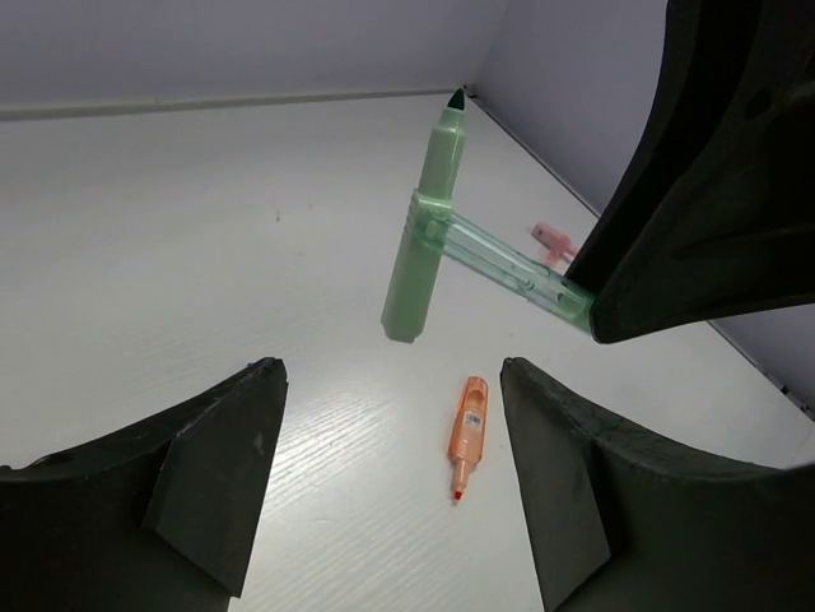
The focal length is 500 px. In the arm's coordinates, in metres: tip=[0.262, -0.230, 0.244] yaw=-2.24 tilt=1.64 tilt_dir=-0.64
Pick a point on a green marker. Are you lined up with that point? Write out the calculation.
Green marker: pixel (411, 281)
Where the gripper would land if it went straight down: (284, 580)
Gap right in the picture ≈ 0.001 m
Gap up in the picture ≈ 0.021 m
Picture right, in the arm's axes = (cos(yaw), sin(yaw)) = (cos(-2.24), sin(-2.24)) = (-0.620, -0.784)
Picture up, in the arm's axes = (-sin(yaw), cos(yaw)) = (0.784, -0.620)
Move = gap right * picture right + gap up * picture up = 0.001 * (-0.620, -0.784) + 0.021 * (0.784, -0.620) = (0.016, -0.014) m
Target = tip + move = (0.262, -0.230) + (0.016, -0.014) = (0.278, -0.244) m
Length of the move = sqrt(0.016^2 + (-0.014)^2) = 0.021 m
Lined up (within 0.02 m)? 0.021 >= 0.02, so no
